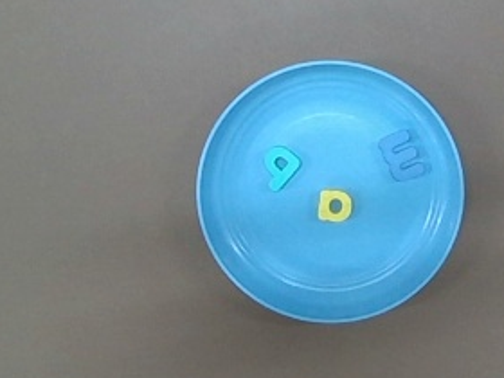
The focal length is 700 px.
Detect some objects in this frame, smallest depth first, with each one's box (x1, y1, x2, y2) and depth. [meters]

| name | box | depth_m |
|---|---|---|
| teal letter P | [265, 146, 301, 193] | 0.527 |
| small yellow plastic piece | [319, 189, 353, 223] | 0.530 |
| blue plate | [196, 61, 464, 322] | 0.530 |

